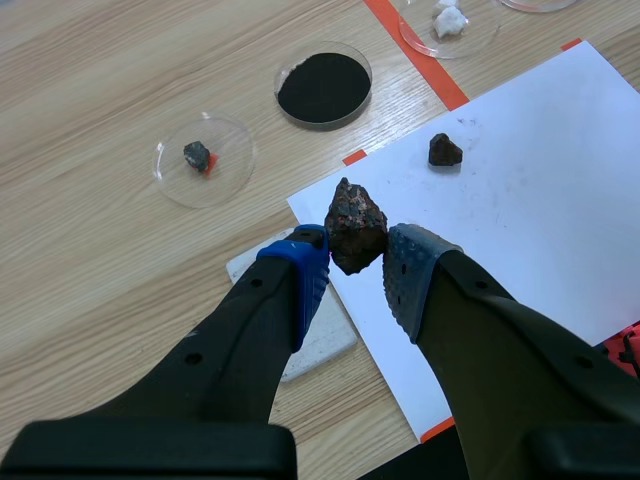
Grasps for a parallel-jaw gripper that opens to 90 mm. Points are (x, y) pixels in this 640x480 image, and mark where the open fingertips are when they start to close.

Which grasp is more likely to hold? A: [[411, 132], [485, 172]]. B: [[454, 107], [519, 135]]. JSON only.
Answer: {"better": "A", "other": "misses"}

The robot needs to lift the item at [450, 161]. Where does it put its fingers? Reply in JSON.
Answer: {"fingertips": [[423, 169], [455, 139]]}

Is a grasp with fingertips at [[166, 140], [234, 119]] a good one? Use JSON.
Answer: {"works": false, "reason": "misses"}

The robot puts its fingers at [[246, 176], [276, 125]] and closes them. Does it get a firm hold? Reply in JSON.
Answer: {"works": false, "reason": "misses"}

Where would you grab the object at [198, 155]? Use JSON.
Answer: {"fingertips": [[183, 175], [220, 147]]}

